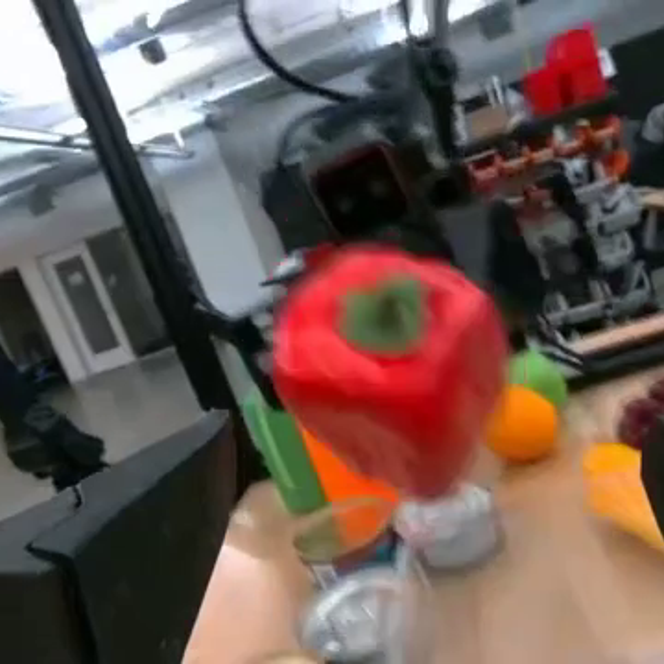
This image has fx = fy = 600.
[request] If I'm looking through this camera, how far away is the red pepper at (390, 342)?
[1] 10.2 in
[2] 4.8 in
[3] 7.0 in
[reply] 3
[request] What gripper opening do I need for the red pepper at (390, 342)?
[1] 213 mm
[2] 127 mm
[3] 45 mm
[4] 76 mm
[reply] 4
